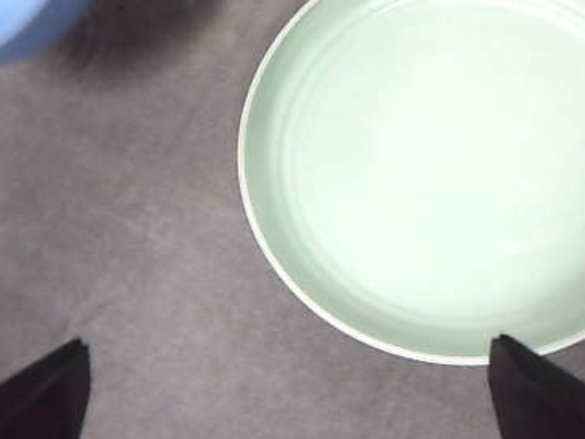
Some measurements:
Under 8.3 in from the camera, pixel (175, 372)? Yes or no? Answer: No
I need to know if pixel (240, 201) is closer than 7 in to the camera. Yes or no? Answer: No
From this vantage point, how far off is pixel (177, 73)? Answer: Maybe 15.2 in.
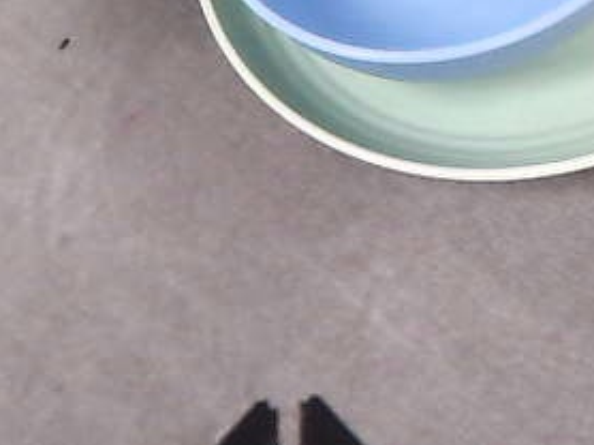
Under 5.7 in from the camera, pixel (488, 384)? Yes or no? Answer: No
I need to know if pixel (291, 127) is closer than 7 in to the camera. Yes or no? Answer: No
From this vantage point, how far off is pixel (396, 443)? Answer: Maybe 10.7 in.
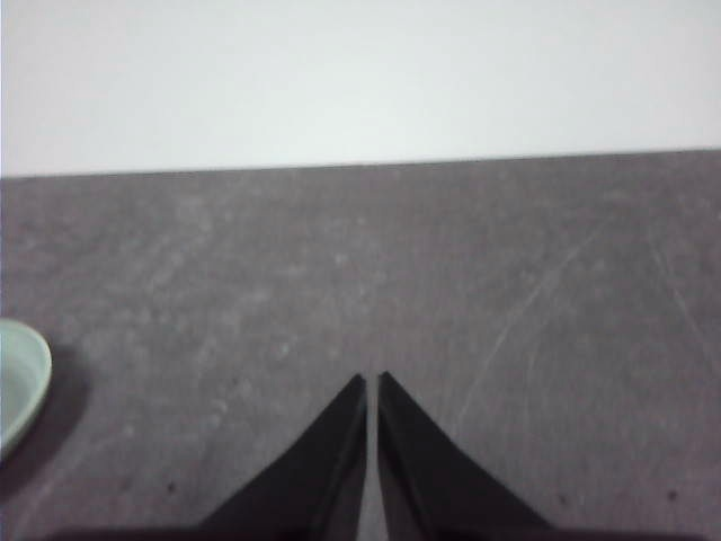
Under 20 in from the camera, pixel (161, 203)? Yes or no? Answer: No
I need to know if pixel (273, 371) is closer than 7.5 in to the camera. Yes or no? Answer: No
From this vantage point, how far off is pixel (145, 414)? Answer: Maybe 12.2 in.
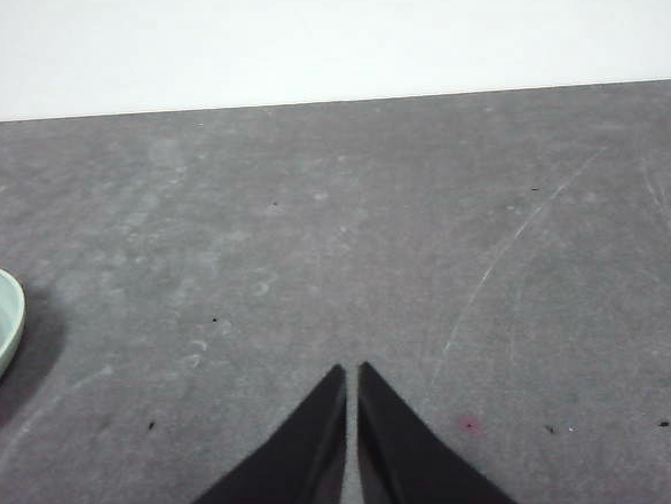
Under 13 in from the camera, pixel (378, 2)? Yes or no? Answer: No
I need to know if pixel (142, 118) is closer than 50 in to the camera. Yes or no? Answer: Yes
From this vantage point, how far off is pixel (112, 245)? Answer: Maybe 16.7 in.
